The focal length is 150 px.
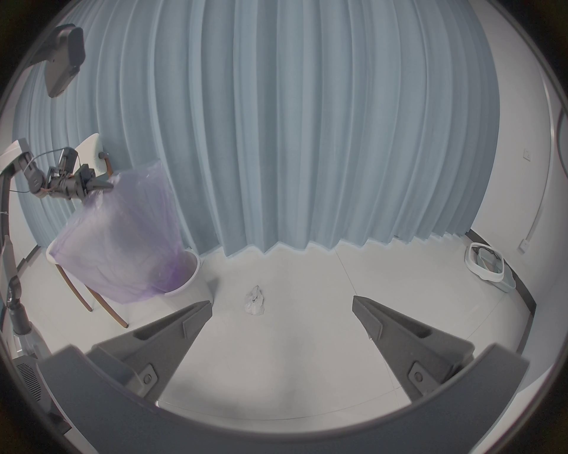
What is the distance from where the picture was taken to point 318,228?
0.841 metres

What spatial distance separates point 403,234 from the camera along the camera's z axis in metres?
0.865

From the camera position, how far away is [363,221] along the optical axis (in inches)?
31.44

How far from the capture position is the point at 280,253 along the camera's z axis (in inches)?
34.45

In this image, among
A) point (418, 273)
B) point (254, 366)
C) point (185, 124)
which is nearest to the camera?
point (254, 366)

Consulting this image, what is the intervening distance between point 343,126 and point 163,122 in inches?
29.00

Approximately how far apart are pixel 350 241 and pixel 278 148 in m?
0.667

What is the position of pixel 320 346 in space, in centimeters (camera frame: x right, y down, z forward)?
(13.1, 42.9, 46.3)

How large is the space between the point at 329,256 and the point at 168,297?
0.768 meters

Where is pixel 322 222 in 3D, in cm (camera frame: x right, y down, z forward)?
(20.3, -2.8, 81.4)

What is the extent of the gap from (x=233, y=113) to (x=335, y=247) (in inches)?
34.07

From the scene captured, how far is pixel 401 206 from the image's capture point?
0.735m

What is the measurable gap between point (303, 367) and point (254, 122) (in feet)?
2.885

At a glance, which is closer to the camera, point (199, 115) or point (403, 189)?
point (199, 115)

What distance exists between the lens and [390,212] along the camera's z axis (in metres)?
0.772

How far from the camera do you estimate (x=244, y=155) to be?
0.623 metres

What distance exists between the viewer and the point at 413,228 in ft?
2.666

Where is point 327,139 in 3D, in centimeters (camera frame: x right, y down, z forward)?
(17.8, -36.4, 57.0)

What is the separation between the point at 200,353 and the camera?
0.429m

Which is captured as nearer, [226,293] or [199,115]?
[199,115]

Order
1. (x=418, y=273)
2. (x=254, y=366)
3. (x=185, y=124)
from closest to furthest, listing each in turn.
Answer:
(x=254, y=366), (x=185, y=124), (x=418, y=273)

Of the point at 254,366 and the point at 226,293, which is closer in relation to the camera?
the point at 254,366

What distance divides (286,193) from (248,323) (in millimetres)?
595
